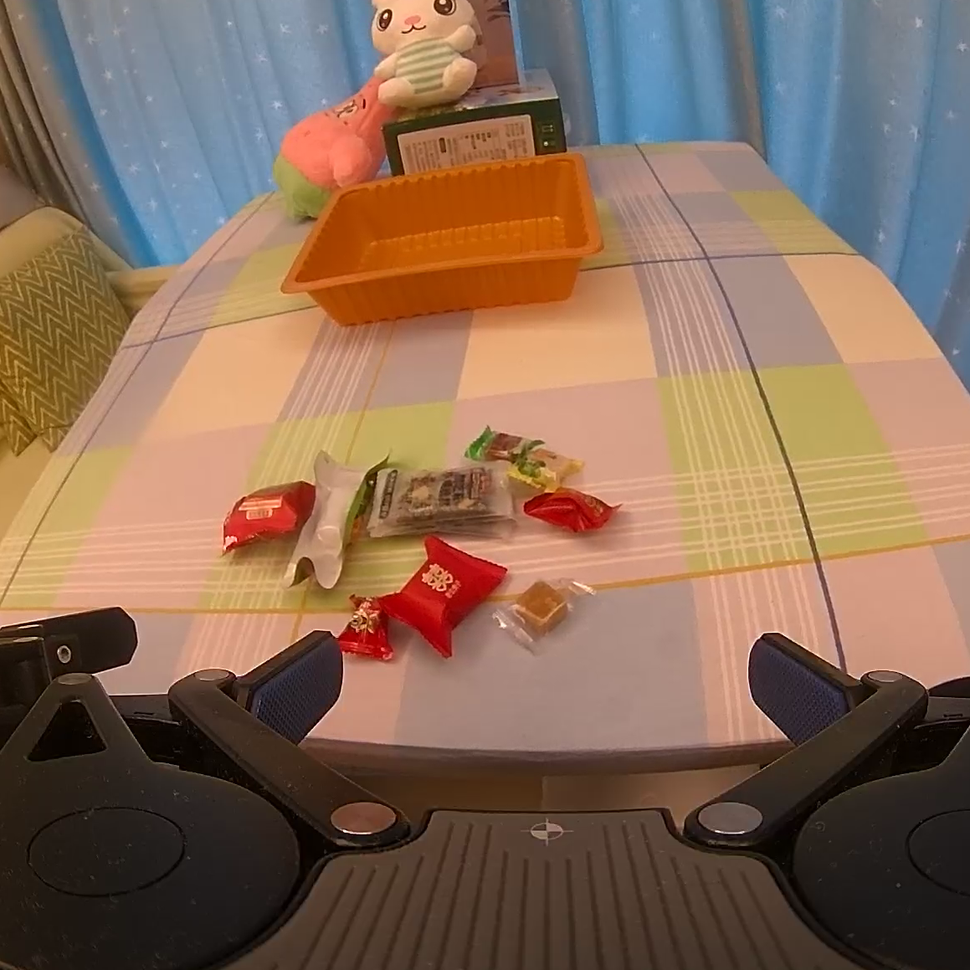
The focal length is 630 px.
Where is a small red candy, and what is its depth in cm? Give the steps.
Location: (366, 626)
Edge pixels: (365, 657), (367, 598)
Size in pixels = sqrt((367 - 365)^2 + (657 - 598)^2) = 59 px
Real size ≈ 3.1 cm
Depth = focal length * real size / size in pixels = 630 * 3.1 / 59 = 33.1 cm
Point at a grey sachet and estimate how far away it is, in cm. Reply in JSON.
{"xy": [440, 501], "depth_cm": 36.0}
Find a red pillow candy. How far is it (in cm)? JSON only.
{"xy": [443, 592], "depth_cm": 31.1}
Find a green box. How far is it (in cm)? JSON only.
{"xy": [474, 134], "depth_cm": 62.9}
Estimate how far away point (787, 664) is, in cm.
11.4
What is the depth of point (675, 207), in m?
0.654
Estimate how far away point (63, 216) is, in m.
1.140
